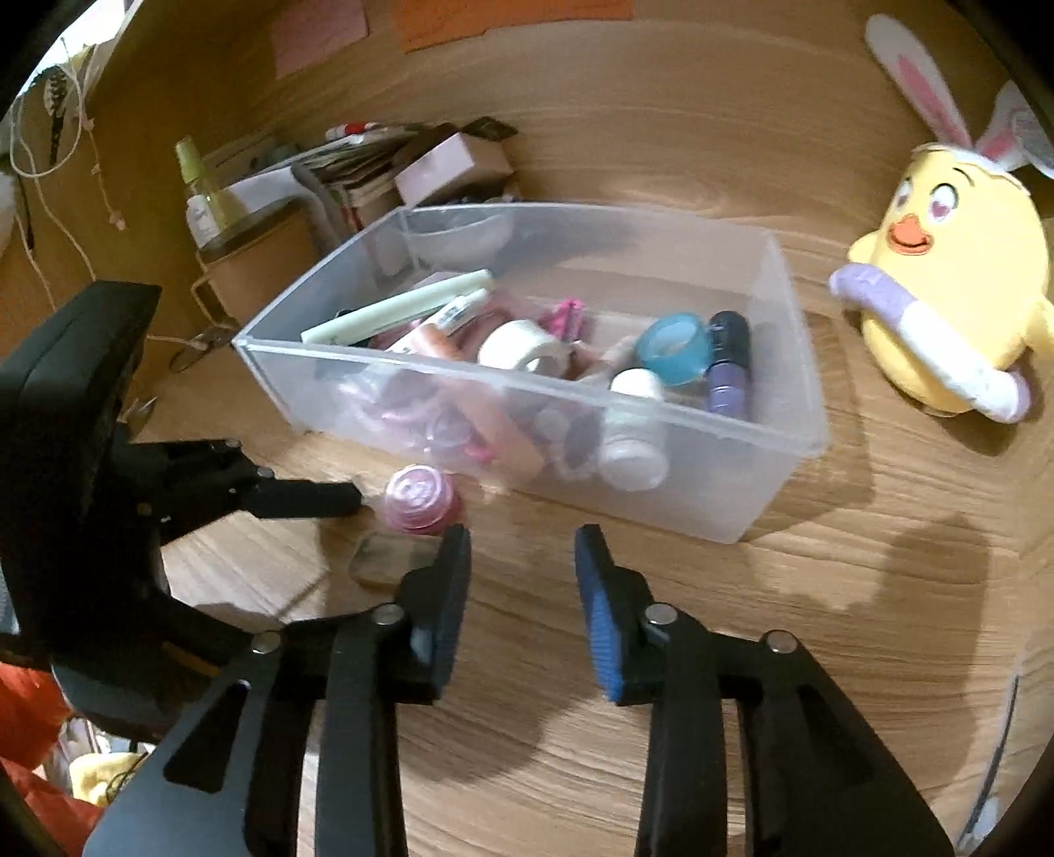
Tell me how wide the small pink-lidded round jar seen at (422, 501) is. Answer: 3.5 centimeters.
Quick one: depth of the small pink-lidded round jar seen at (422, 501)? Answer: 17.0 centimeters.
